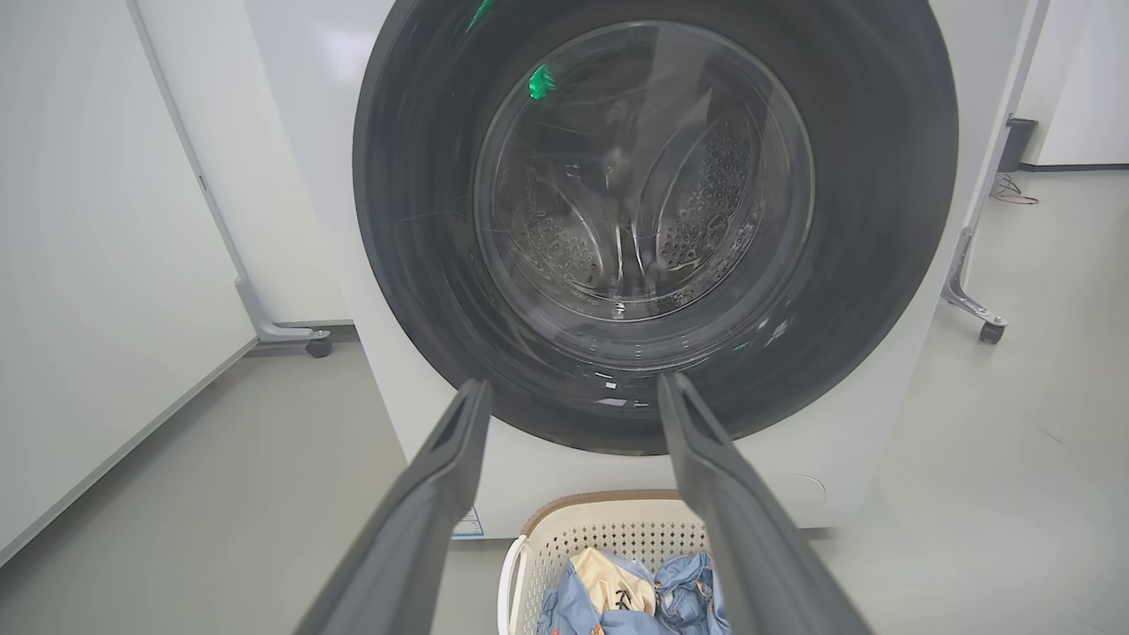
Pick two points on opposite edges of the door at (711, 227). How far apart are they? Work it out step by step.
Actual span ~ 44.6 cm
Edge pixels: (361, 227), (943, 227)
Span in the image = 943 - 361 = 582 px
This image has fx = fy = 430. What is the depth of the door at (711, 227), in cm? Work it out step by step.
Depth = focal length * actual span / span in the image = 430 * 44.6 / 582 = 33.0 cm
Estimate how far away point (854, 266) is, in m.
0.345
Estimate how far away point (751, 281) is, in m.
0.401
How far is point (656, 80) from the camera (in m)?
0.330
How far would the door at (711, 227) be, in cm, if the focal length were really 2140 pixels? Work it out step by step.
Depth = focal length * actual span / span in the image = 2140 * 44.6 / 582 = 164.0 cm
